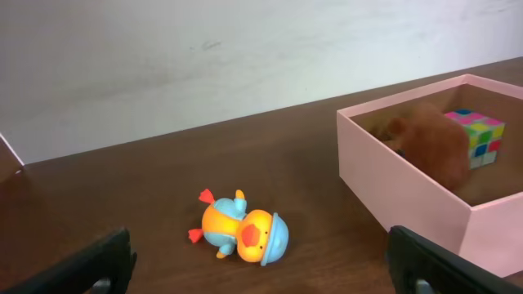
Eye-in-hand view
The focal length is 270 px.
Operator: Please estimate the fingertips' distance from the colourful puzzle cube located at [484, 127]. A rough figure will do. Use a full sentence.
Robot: From the fingertips, the distance to the colourful puzzle cube located at [484, 127] comes to 34 centimetres.
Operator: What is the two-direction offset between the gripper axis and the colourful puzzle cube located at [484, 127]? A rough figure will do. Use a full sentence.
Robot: The in-plane displacement from the gripper axis to the colourful puzzle cube located at [484, 127] amounts to 26 centimetres to the right and 4 centimetres down.
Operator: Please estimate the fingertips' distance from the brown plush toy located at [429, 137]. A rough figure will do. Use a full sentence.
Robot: From the fingertips, the distance to the brown plush toy located at [429, 137] comes to 27 centimetres.
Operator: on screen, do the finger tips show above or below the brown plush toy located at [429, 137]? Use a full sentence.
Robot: The finger tips appear below the brown plush toy located at [429, 137] in the photo.
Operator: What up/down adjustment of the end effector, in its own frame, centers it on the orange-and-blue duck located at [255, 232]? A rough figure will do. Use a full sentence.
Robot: For the arm to point straight at the orange-and-blue duck located at [255, 232], its up/down shift in the gripper frame is 12 centimetres down.
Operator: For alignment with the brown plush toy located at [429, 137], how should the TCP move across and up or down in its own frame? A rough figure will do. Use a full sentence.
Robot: The in-plane displacement from the gripper axis to the brown plush toy located at [429, 137] amounts to 18 centimetres to the right and 4 centimetres down.
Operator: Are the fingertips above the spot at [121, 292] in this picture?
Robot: Yes.
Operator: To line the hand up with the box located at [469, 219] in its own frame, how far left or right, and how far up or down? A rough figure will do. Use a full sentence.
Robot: To center the box located at [469, 219] on the tool axis, the gripper moves 14 centimetres to the right and 5 centimetres down.
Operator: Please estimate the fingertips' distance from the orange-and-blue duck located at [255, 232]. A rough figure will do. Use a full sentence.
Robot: From the fingertips, the distance to the orange-and-blue duck located at [255, 232] comes to 18 centimetres.
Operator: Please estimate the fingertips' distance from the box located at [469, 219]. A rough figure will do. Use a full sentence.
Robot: From the fingertips, the distance to the box located at [469, 219] comes to 16 centimetres.
